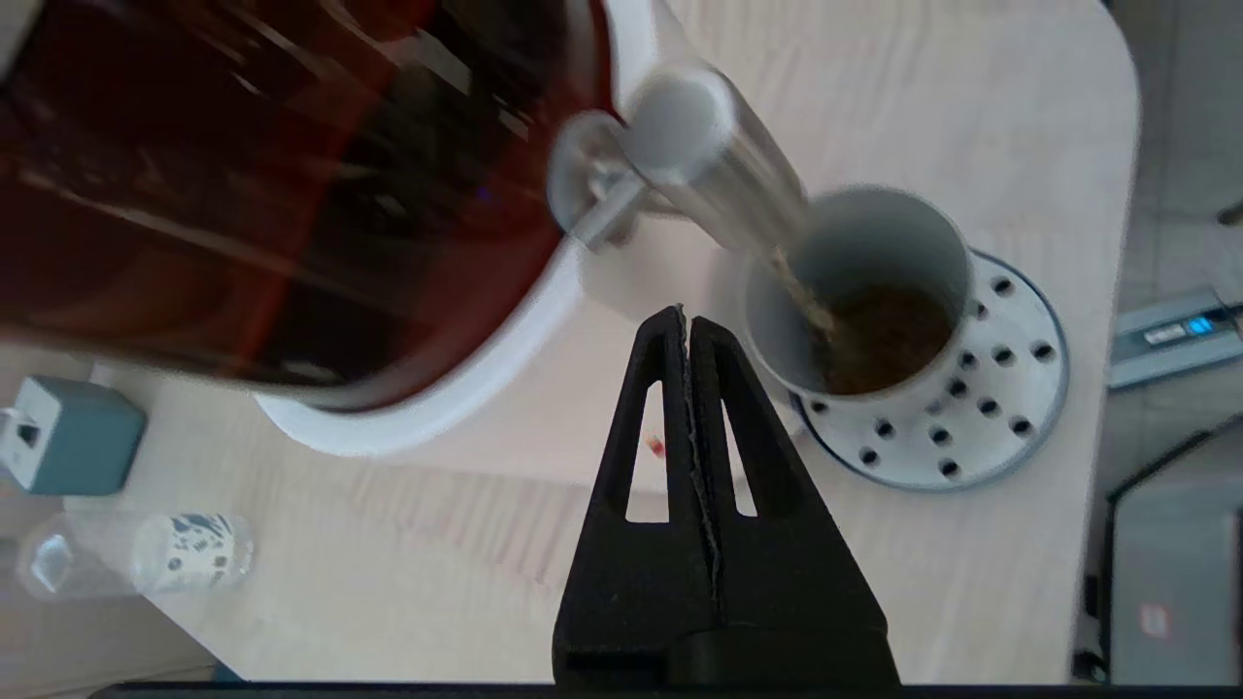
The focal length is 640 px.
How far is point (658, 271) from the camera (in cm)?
20.6
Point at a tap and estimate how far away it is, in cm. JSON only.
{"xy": [700, 174], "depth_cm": 13.1}
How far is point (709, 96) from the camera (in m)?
0.124
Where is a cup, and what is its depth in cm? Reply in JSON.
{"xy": [873, 244], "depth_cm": 24.4}
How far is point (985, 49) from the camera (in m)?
0.363
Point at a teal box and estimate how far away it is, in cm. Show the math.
Position in the image: (68, 437)
Edges: (62, 495), (78, 381)
Apparent span = √((78 − 62)² + (495 − 381)²) = 115 px
Real span ≈ 14.7 cm
Depth = focal length × real span / apparent span = 640 × 14.7 / 115 = 81.8 cm
